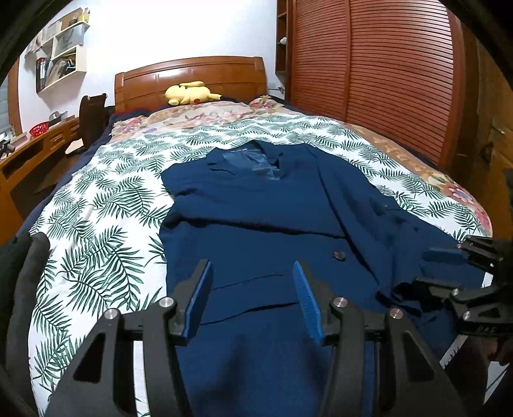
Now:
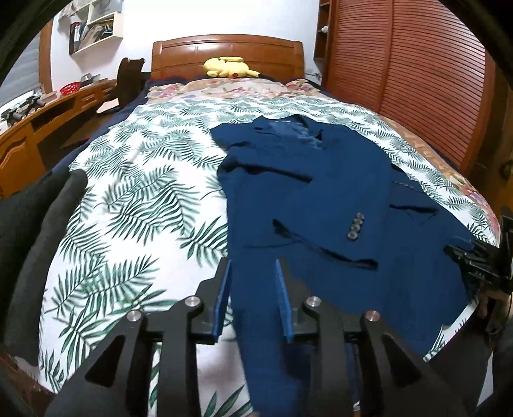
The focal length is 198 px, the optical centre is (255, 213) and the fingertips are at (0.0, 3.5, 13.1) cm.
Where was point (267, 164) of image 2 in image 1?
[212, 214]
